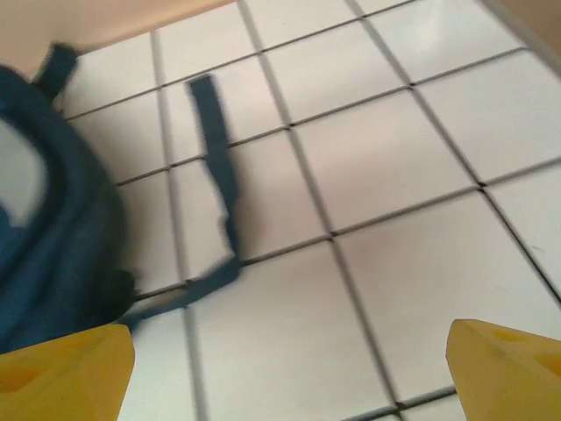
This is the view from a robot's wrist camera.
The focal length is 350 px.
Input: Relative to pixel [88, 281], how far back does pixel [459, 39] sit? Reply in plain English.
Output: How much farther pixel [459, 39] is than pixel [88, 281] from the camera: 86 millimeters.
Input: From where this photo was taken, how far away is pixel [160, 229]? Reply in plain English.
Output: The z-distance from the camera to pixel [160, 229] is 249 millimeters.
Input: which of pixel [267, 162] and pixel [352, 359] does the camera see from farther away
Reply in plain English.
Output: In terms of distance to the camera, between pixel [267, 162] and pixel [352, 359] the larger belongs to pixel [267, 162].
Input: how much further is pixel [441, 159] than pixel [245, 402] from the cam
Reply in plain English.
Output: From the camera, pixel [441, 159] is more distant than pixel [245, 402] by 48 millimeters.
Input: If you stretched a string from pixel [441, 159] straight to pixel [160, 229], how long would it be? Reply in plain English.
Output: The segment joining pixel [441, 159] and pixel [160, 229] has a length of 202 millimeters.
